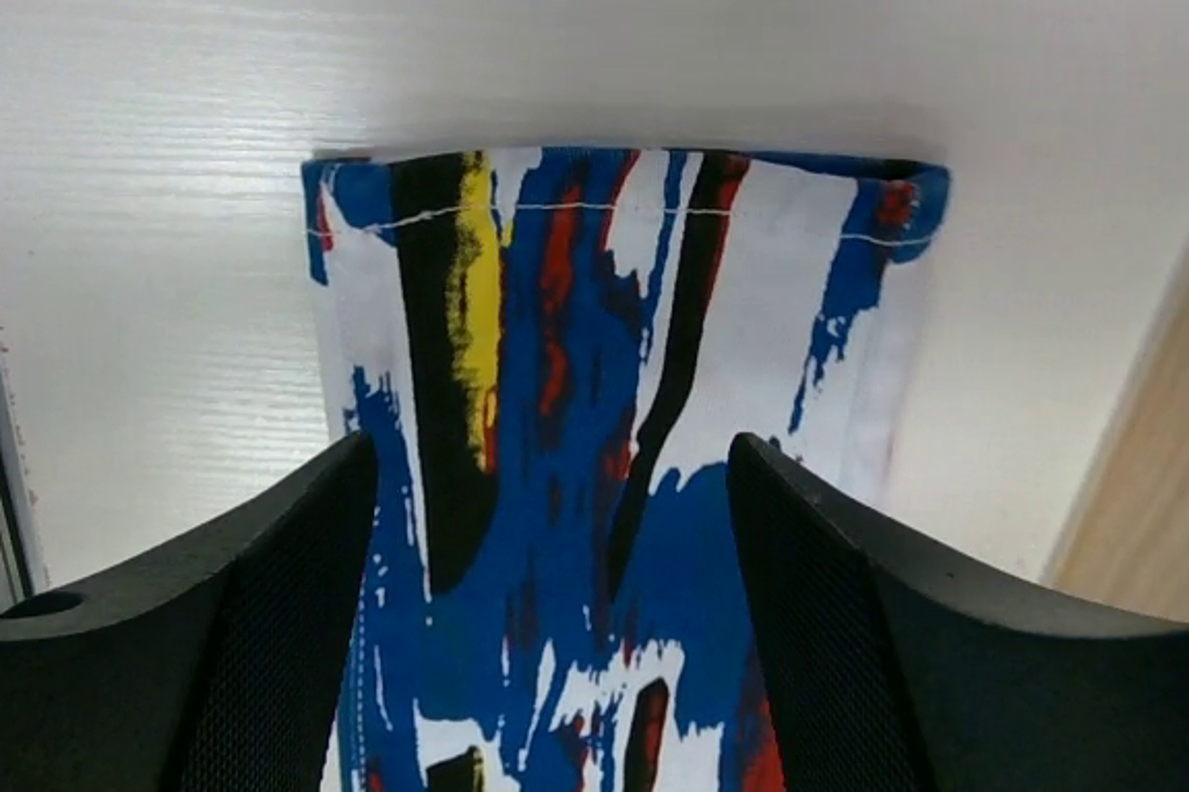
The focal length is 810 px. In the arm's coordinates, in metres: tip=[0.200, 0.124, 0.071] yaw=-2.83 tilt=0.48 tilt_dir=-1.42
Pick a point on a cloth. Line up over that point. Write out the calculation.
Cloth: at (606, 338)
Spot straight below the gripper: (530, 336)
Offset right in the image ≈ 0.020 m
Offset up in the image ≈ -0.001 m
Image right, in the arm's axes = (cos(yaw), sin(yaw)) = (cos(-2.83), sin(-2.83)) = (-0.952, -0.307)
Image up, in the arm's axes = (-sin(yaw), cos(yaw)) = (0.307, -0.952)
Move = offset right * image right + offset up * image up = 0.020 * (-0.952, -0.307) + (-0.001) * (0.307, -0.952) = (-0.019, -0.005) m
New position = tip + move = (0.200, 0.124) + (-0.019, -0.005) = (0.181, 0.119) m
Distance to move = sqrt((-0.019)^2 + (-0.005)^2) = 0.01965 m
Lined up to begin with (within 0.02 m)? 0.01965 < 0.02, so yes
